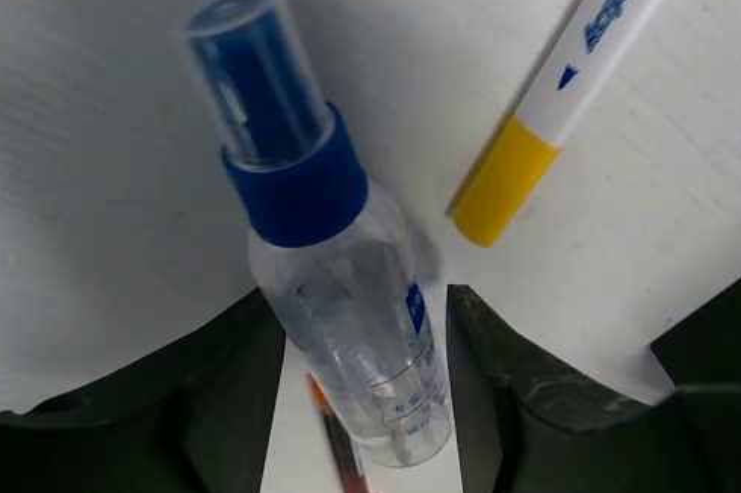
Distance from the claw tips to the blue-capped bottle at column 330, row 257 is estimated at 4.2 cm.
